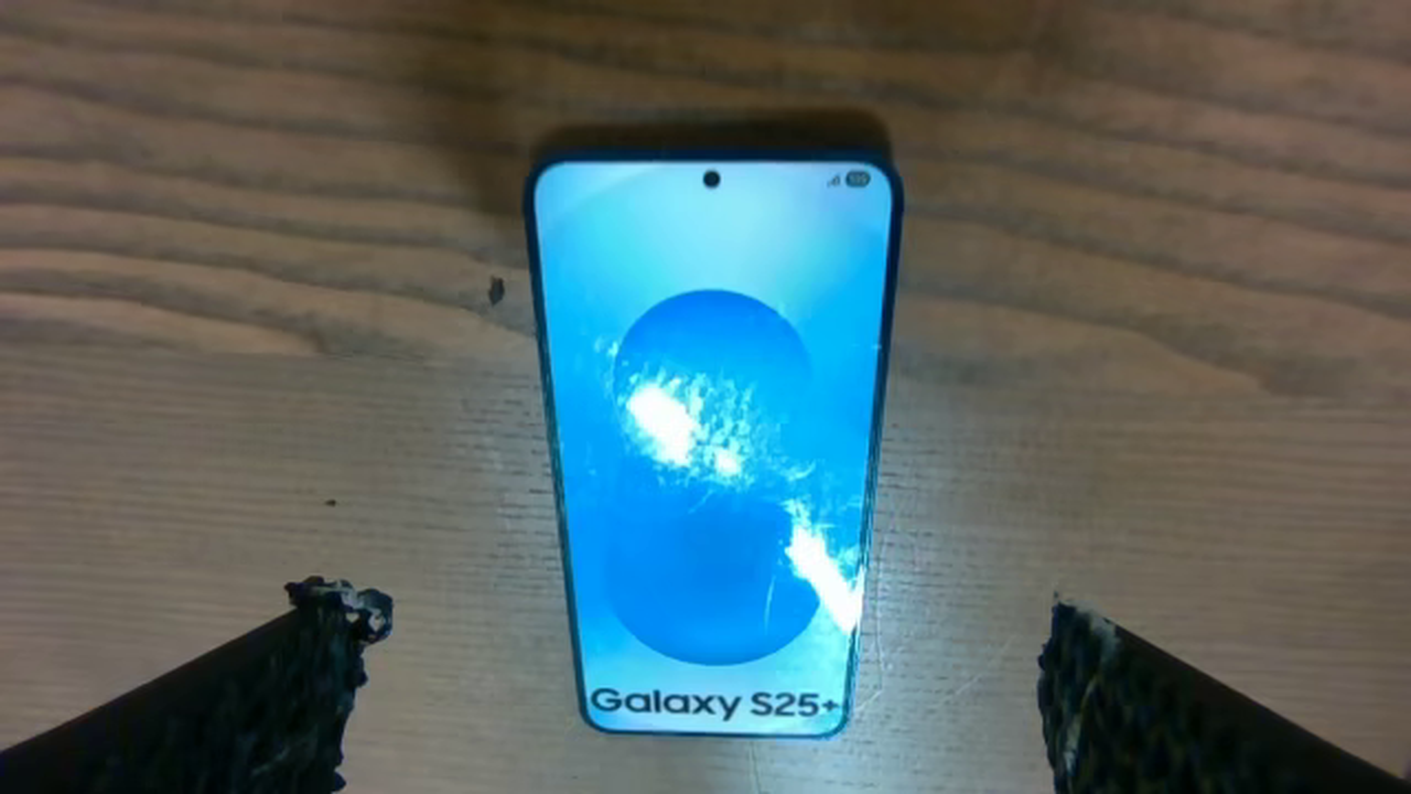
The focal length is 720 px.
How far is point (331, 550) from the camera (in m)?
0.190
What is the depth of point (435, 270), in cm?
15.9
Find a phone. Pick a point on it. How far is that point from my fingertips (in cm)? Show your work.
Where the fingertips would meet: pixel (704, 651), depth ≈ 9.5 cm
Phone: pixel (713, 256), depth ≈ 14.8 cm
Forward = object depth − fingertip depth = 14.8 − 9.5 = 5.3 cm
Right of the fingertips ≈ 0.1 cm
Down from the fingertips ≈ -6.3 cm
Straight-line distance = √(forward² + right² + down²) = √(5.3² + 0.1² + (-6.3)²) = 8.2 cm
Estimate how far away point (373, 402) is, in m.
0.172
